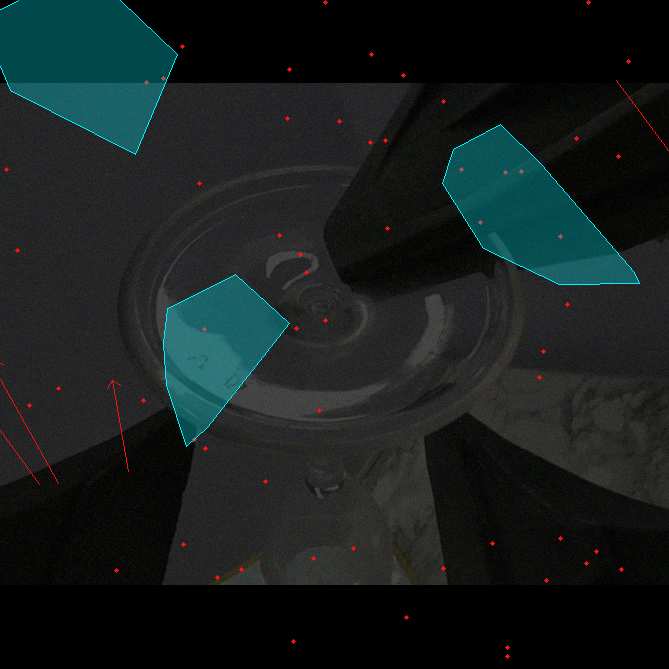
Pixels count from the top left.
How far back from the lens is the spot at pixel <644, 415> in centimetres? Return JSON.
{"answer_cm": 64.3}
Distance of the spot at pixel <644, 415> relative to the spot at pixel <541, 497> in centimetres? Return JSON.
{"answer_cm": 67.4}
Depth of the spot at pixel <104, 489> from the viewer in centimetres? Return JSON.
{"answer_cm": 8.9}
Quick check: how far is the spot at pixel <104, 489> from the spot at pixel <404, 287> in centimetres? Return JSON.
{"answer_cm": 6.6}
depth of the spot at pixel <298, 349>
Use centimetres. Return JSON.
{"answer_cm": 9.4}
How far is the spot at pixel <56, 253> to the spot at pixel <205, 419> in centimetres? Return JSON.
{"answer_cm": 45.0}
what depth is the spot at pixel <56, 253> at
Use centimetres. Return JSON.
{"answer_cm": 46.0}
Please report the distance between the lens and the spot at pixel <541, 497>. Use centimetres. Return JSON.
{"answer_cm": 7.7}
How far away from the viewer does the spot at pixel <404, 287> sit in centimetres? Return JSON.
{"answer_cm": 10.2}
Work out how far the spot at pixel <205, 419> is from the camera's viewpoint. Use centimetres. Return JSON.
{"answer_cm": 8.2}
